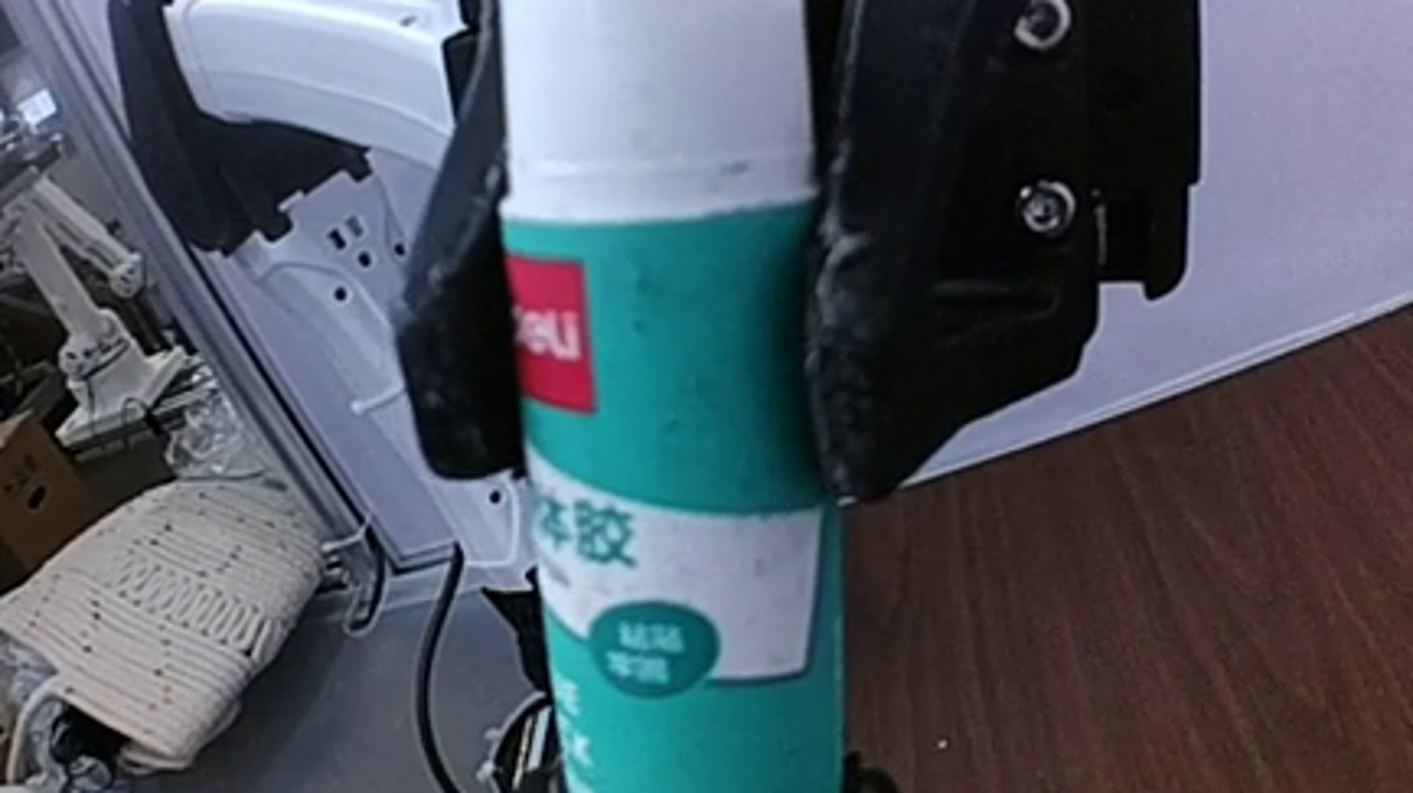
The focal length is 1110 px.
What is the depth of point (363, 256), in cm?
44.3
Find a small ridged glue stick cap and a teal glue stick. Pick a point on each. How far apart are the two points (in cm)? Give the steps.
Small ridged glue stick cap: pixel (657, 96), depth ≈ 6.6 cm
Teal glue stick: pixel (657, 217), depth ≈ 6.6 cm
Offset in the image plane ≈ 0.7 cm
Depth offset = 6.6 − 6.6 = 0.0 cm
Distance = √(offset in the image plane² + depth offset²) = √(0.7² + 0.0²) = 0.7 cm
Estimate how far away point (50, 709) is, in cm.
63.5
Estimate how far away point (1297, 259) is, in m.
0.64
